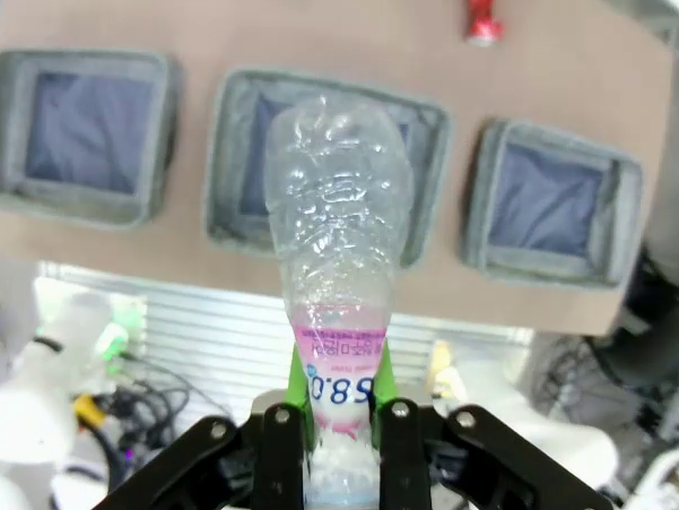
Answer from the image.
**Question:** How far away from the viewer does the spot at pixel (196, 175) sit in cm?
**Answer:** The camera is 54.0 cm from the spot at pixel (196, 175).

**Question:** what is distance of the spot at pixel (207, 23) to the camera
[cm]
**Answer:** 47.7 cm.

**Question:** Work out how far the spot at pixel (432, 439) is from the spot at pixel (410, 483). [cm]
**Answer:** About 2.0 cm apart.

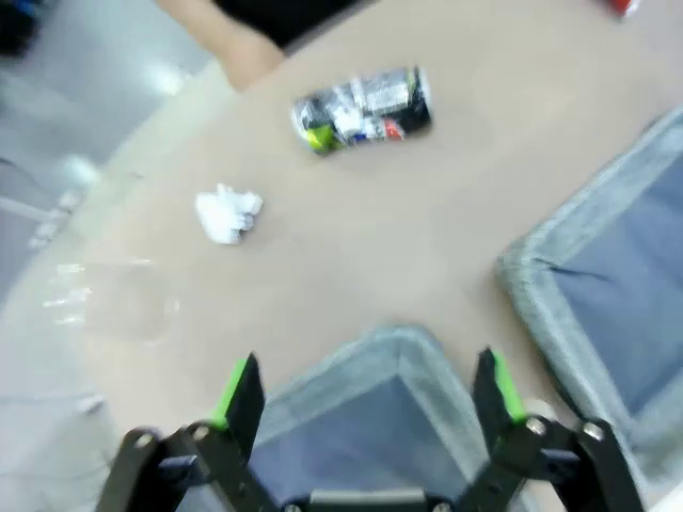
**Question:** How far away from the viewer does the black printed can at (362, 110) sit in cm?
**Answer:** The camera is 30.0 cm from the black printed can at (362, 110).

**Question:** what is distance of the spot at pixel (526, 192) to the camera
[cm]
**Answer:** 29.8 cm.

**Question:** Work out how far the black printed can at (362, 110) is from the crumpled paper ball at (227, 212). [cm]
**Answer:** About 14.8 cm apart.

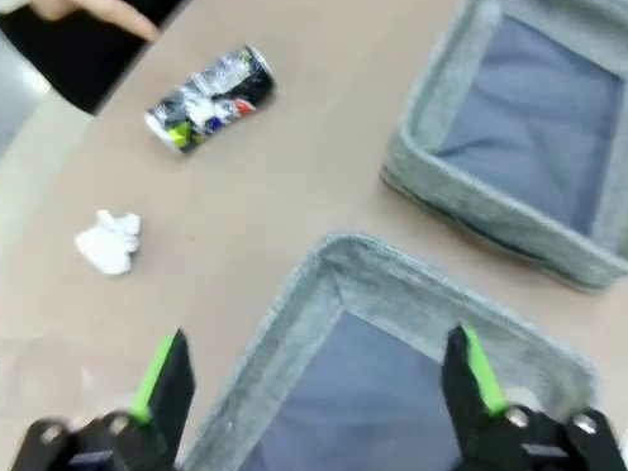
**Question:** How far away from the viewer does the black can at (212, 100) sit in cm?
**Answer:** The camera is 38.4 cm from the black can at (212, 100).

**Question:** what is distance of the spot at pixel (336, 257) to the camera
[cm]
**Answer:** 31.1 cm.

**Question:** Work out how far the table at (299, 165) is from the black can at (212, 100). [cm]
**Answer:** About 9.6 cm apart.

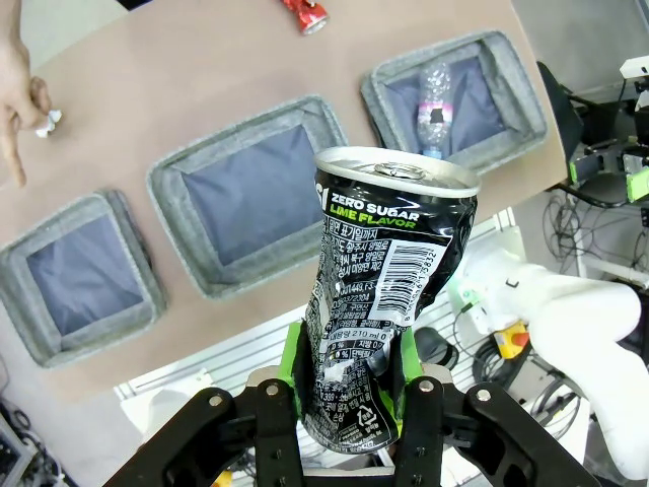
**Question:** How far away from the viewer does the spot at pixel (263, 208) sit in cm?
**Answer:** The camera is 57.8 cm from the spot at pixel (263, 208).

**Question:** what is distance of the spot at pixel (44, 321) to the camera
[cm]
**Answer:** 52.4 cm.

**Question:** Work out how far the dented black can at (390, 305) is from the spot at pixel (44, 321). [cm]
**Answer:** About 68.9 cm apart.

